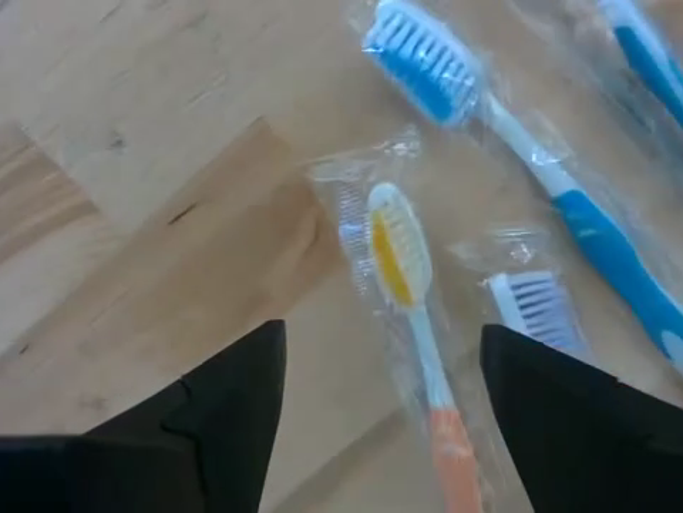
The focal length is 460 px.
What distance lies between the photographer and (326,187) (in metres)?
0.121

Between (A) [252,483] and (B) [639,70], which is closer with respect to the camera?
(A) [252,483]

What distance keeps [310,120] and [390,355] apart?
6.8 centimetres

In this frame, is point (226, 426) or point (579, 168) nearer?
point (226, 426)

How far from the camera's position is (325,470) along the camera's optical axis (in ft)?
0.453

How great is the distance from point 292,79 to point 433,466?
4.64 inches

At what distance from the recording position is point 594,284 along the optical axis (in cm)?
12.8

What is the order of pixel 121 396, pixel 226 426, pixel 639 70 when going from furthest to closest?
pixel 121 396, pixel 639 70, pixel 226 426

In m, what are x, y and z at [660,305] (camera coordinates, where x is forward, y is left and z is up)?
(0.123, -0.086, -0.013)

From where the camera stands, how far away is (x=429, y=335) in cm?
13.0

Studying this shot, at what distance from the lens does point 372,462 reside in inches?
5.43

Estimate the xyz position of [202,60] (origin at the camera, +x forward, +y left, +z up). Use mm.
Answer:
(114, 34, 48)

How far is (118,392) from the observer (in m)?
0.131

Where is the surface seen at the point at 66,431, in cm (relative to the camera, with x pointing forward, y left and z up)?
(13.3, 8.1, -5.1)

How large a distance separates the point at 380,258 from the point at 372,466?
0.065 metres

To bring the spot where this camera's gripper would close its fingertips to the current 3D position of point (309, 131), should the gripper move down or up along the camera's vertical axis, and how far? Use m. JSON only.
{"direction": "up", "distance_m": 0.052}

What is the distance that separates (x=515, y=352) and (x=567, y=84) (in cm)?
7.1

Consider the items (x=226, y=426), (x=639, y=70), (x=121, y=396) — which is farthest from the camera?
(x=121, y=396)

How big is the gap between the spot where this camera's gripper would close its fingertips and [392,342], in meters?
0.022

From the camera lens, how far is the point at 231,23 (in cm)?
11.2

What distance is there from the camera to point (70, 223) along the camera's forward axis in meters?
0.121

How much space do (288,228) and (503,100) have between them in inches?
2.50

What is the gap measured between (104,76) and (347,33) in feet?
0.201

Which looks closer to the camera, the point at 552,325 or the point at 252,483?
the point at 252,483

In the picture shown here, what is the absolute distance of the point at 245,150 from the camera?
0.388ft

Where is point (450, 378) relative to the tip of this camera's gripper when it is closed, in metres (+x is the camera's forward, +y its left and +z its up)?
(0.024, -0.021, -0.015)

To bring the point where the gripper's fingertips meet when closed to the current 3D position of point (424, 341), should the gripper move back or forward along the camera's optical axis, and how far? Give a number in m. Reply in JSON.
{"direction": "forward", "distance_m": 0.021}
